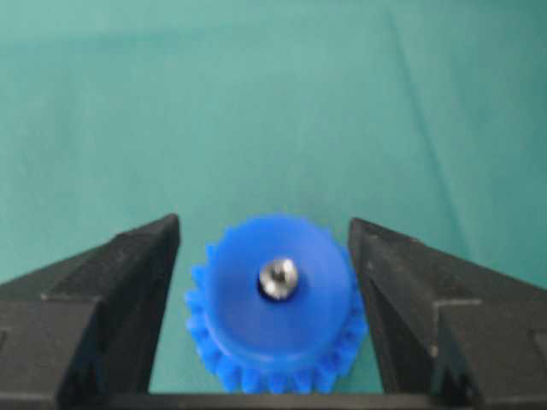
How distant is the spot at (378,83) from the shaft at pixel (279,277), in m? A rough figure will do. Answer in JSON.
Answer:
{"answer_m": 0.14}
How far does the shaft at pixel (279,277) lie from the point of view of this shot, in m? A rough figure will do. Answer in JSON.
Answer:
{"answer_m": 0.18}
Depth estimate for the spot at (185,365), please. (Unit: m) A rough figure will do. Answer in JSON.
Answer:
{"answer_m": 0.21}
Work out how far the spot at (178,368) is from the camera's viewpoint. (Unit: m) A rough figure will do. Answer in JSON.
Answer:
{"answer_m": 0.21}
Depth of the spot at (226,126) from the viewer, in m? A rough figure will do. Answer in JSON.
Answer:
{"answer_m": 0.26}
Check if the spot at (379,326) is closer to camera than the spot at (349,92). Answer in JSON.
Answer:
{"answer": true}
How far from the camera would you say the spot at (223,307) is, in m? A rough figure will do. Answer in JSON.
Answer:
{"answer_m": 0.18}
